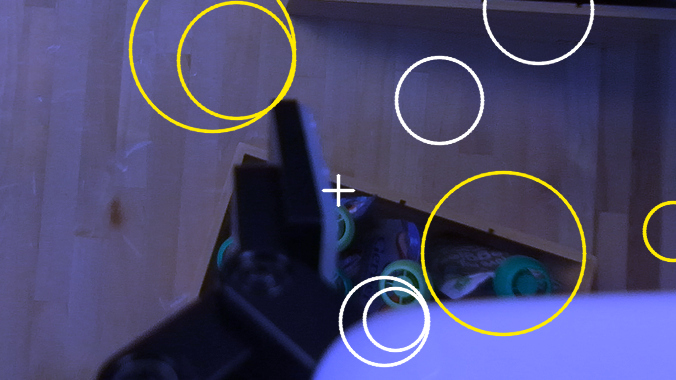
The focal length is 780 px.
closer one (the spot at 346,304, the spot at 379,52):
spot at 346,304
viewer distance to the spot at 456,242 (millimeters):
598
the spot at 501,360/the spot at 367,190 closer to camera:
spot at 501,360
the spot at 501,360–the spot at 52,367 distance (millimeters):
595
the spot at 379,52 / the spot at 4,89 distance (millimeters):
310
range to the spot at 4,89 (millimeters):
601
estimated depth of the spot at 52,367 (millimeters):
616
